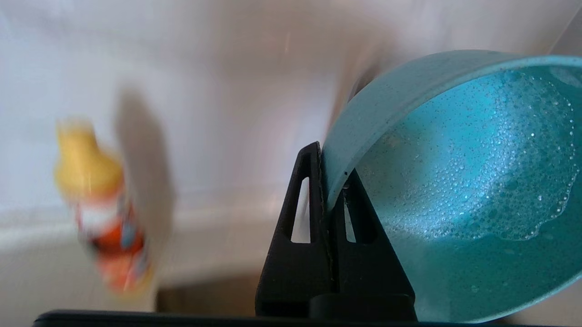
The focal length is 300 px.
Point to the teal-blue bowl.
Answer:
(459, 181)

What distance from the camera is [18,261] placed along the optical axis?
1.323 feet

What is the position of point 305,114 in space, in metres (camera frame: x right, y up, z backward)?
(0.023, 0.087, -0.488)

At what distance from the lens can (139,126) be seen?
0.404 metres

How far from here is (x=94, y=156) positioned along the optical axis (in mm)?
282

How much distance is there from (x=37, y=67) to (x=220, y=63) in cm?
20.3

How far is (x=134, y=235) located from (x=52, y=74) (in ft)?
0.685

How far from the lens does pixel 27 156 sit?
14.34 inches

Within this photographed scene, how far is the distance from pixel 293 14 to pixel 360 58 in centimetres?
12.4

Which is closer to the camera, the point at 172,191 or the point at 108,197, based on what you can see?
the point at 108,197

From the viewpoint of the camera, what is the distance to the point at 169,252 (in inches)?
18.13

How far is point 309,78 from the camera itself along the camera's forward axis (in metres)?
0.454

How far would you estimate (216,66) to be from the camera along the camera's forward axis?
0.394 metres

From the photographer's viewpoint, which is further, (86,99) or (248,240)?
(248,240)

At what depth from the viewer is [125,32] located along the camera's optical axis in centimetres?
33.6

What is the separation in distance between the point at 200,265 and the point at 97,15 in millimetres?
359

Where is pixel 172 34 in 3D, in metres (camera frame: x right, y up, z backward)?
(-0.144, 0.160, -0.353)
